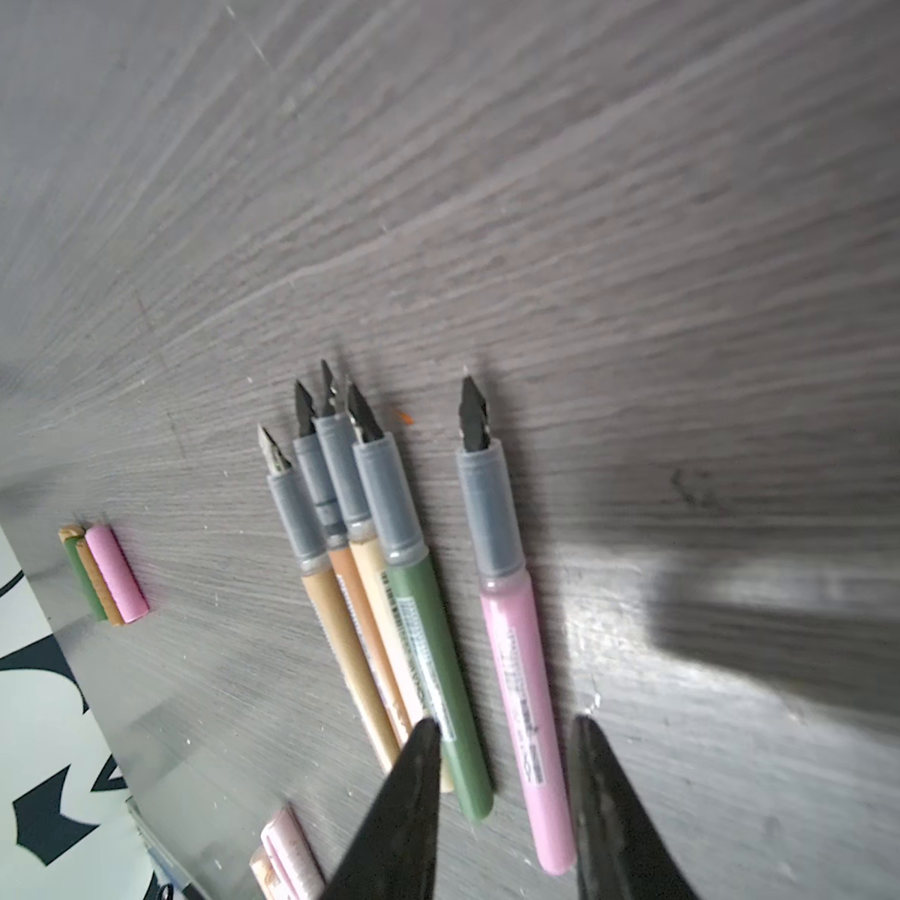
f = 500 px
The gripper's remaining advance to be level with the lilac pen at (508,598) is 2.3 cm.
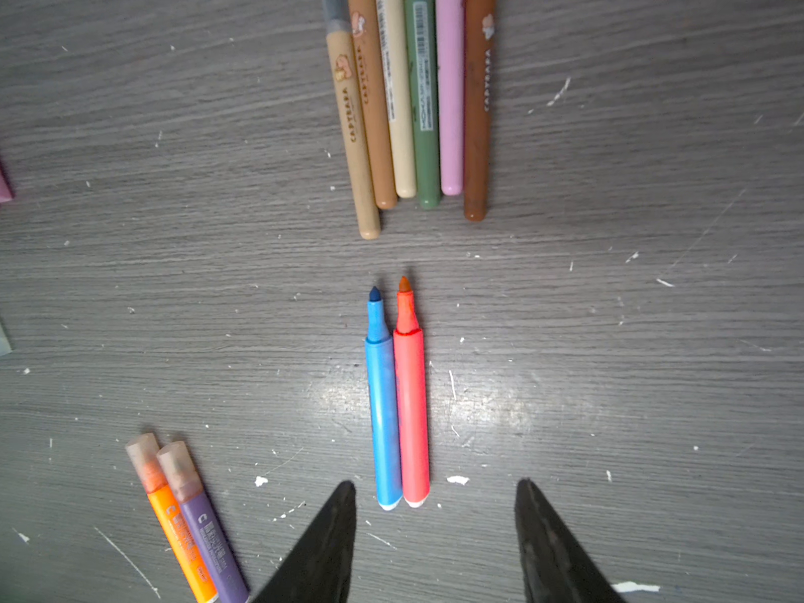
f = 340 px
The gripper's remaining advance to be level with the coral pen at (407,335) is 8.0 cm.
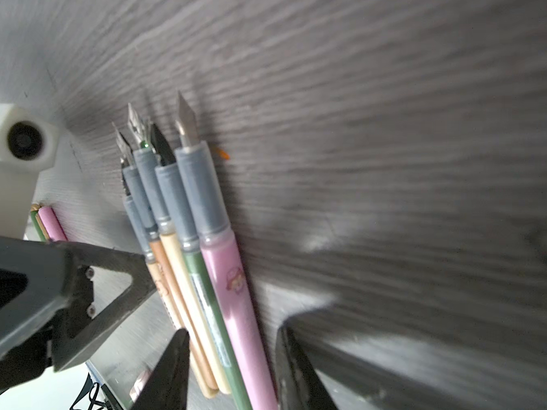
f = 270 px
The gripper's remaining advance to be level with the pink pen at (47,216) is 19.1 cm.
